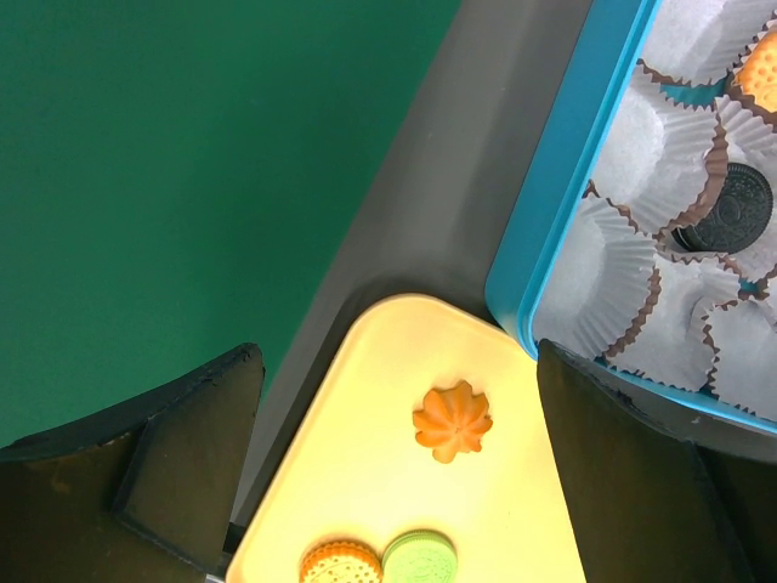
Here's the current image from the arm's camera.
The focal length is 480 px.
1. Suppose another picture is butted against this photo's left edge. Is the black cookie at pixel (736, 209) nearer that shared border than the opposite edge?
no
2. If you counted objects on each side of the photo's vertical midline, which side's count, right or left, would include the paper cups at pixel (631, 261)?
right
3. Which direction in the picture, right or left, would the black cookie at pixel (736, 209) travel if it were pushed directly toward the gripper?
left
